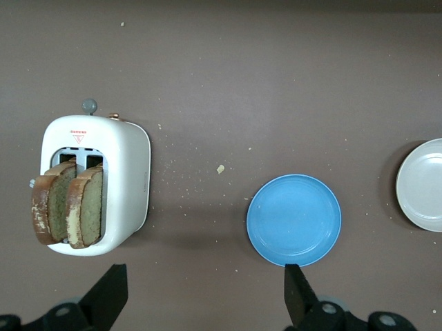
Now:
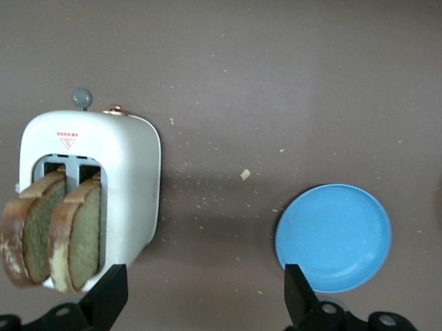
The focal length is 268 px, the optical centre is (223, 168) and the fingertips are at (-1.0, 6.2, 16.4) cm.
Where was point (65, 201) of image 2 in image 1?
[77, 178]
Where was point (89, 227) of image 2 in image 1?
[94, 201]
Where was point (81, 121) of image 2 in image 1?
[89, 122]
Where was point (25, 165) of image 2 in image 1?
[46, 156]
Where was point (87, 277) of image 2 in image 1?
[92, 240]
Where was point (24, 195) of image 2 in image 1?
[47, 174]
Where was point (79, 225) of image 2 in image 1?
[87, 196]
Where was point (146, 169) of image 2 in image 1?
[138, 161]
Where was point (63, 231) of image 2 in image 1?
[76, 197]
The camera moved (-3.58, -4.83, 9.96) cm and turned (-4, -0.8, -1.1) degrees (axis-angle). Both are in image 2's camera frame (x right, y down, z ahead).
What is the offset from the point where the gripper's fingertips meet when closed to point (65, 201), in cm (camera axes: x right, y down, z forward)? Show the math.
Same point in image 1: (77, 178)
Lens distortion: small
With the camera's turn undone = (77, 178) rotated by (4, 0.8, 1.1) degrees = (82, 157)
Disparity in y = 157 - 201 = -44 px
Pixels from centre = 157 - 168 = -11 px
Depth = (focal length * move down - pixels from centre * move ahead) / disparity = (268 * (-4.83) - (-11) * 9.96) / (-44) = (-1294.44 - (-109.56)) / (-44) = -1184.88 / (-44) = 26.9 cm
Right of the camera = (x - centre x) * depth / focal length = (65 - 223) * 26.9 / 268 = -15.9 cm
Down from the camera = (y - centre y) * depth / focal length = (201 - 168) * 26.9 / 268 = 3.3 cm
From the fingertips = (right, down, depth) - fingertips = (-15.9, 3.3, 26.9) - (-1.0, 6.2, 16.4) = (-14.9, -2.9, 10.5) cm
Between the fingers? no
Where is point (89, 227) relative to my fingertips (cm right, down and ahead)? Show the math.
Same point in image 1: (94, 201)
Lens distortion: small
With the camera's turn undone = (94, 201) rotated by (4, 0.8, 1.1) degrees = (99, 180)
Disparity in y = 180 - 227 = -47 px
Pixels from centre = 180 - 168 = 12 px
Depth = (focal length * move down - pixels from centre * move ahead) / disparity = (268 * (-4.83) - 12 * 9.96) / (-47) = (-1294.44 - 119.52) / (-47) = -1413.96 / (-47) = 30.1 cm
Right of the camera = (x - centre x) * depth / focal length = (89 - 223) * 30.1 / 268 = -15.1 cm
Down from the camera = (y - centre y) * depth / focal length = (227 - 168) * 30.1 / 268 = 6.6 cm
From the fingertips = (right, down, depth) - fingertips = (-15.1, 6.6, 30.1) - (-1.0, 6.2, 16.4) = (-14.1, 0.4, 13.7) cm
Between the fingers? no
